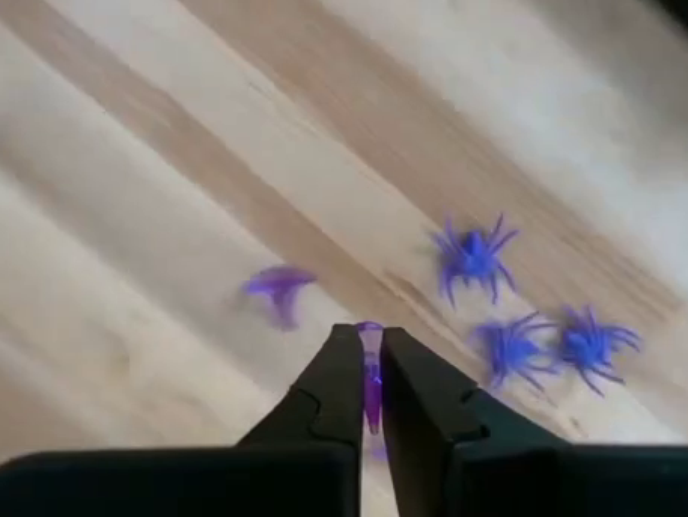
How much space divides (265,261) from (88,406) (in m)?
0.09

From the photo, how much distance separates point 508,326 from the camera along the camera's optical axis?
0.17 meters

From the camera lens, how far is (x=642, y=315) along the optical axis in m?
0.17

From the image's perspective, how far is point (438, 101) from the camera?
16.3cm

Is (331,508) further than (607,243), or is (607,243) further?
(607,243)

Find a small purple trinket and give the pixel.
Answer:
[368, 374]

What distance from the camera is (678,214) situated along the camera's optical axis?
167mm

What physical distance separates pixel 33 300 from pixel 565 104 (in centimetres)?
19.8

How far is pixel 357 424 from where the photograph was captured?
0.06 meters

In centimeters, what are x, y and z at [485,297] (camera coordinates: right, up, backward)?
(4.9, -1.4, -17.2)

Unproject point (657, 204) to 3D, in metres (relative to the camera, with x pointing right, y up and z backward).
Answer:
(0.105, 0.018, -0.166)

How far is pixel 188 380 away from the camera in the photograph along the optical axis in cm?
17.9

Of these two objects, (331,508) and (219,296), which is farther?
(219,296)

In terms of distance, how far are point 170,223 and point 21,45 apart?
3.04 inches

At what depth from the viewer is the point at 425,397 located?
71 mm

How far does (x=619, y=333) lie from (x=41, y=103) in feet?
0.71

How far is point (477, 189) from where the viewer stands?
167mm
